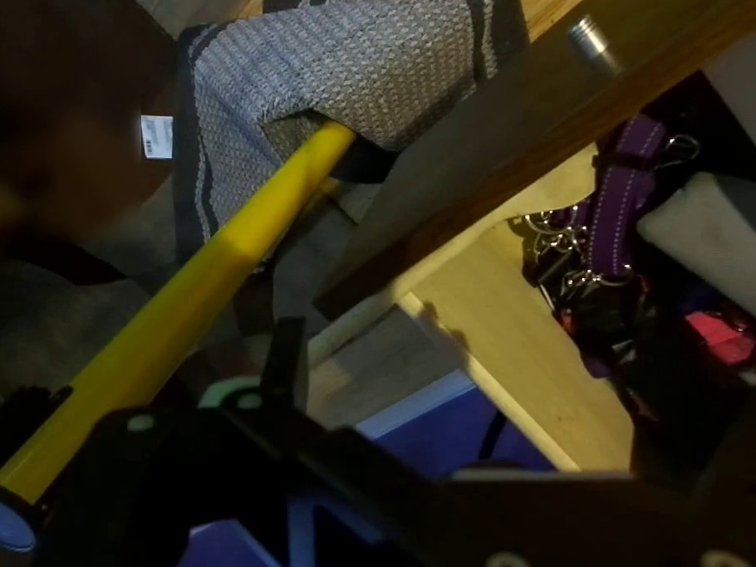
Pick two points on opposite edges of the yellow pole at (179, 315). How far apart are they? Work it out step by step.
Physical size ≈ 6.0 cm
Endpoints: (157, 294), (201, 336)
Apparent size = √((201 − 157)² + (336 − 294)²) = 61 px
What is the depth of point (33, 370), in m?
2.030
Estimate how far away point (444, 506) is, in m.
0.079
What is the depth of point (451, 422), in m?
1.340
